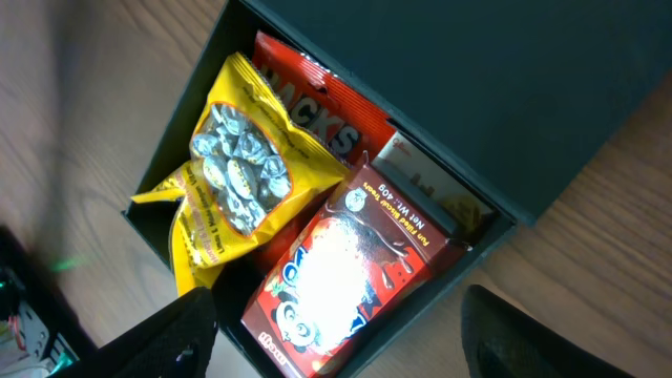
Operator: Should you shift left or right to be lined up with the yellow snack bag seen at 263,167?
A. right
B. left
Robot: B. left
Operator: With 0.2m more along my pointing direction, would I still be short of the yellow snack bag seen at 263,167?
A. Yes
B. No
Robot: B. No
